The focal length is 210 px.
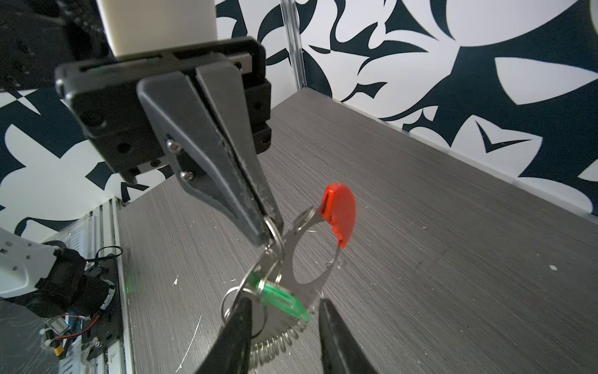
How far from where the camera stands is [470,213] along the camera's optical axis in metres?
0.369

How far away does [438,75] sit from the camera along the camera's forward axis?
424mm

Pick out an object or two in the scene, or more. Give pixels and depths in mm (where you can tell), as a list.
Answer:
- keyring (312,288)
- worktop (420,227): 377 mm
- keys (281,299)
- red-orange segment (339,213): 133 mm
- small rings (278,340)

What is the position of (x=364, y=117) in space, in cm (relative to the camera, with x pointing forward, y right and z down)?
(58.7, 22.1, -19.0)

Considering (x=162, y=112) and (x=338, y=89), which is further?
(x=338, y=89)

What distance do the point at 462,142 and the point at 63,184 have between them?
0.987 m

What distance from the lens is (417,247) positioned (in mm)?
357

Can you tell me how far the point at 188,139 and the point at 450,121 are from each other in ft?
1.806

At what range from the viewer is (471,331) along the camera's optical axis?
28.1cm

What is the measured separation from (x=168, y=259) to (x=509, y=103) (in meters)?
0.713

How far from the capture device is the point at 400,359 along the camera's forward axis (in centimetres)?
28.1

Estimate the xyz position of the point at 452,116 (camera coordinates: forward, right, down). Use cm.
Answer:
(44.1, 35.3, -14.5)

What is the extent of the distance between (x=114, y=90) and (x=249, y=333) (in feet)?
0.364

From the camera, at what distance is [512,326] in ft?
0.902

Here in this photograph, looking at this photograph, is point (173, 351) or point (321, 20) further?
point (321, 20)

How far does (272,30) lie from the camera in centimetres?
66.1

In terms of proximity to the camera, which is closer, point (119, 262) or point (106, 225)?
point (119, 262)

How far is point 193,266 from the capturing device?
44.2 cm
